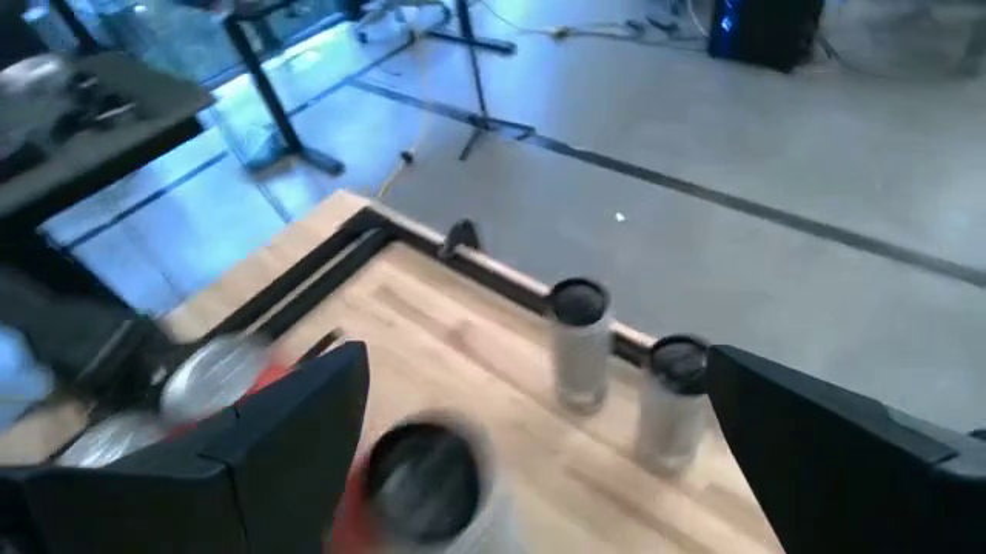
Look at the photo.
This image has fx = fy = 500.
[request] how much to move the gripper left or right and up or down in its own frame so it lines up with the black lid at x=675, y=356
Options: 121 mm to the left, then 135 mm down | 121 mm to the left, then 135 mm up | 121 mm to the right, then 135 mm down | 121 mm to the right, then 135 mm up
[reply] 121 mm to the right, then 135 mm down
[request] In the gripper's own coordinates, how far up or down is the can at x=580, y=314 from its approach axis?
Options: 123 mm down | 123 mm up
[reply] 123 mm down
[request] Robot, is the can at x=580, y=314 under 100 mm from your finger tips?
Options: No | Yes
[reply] No
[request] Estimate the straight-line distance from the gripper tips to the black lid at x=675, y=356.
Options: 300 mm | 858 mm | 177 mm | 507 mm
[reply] 300 mm
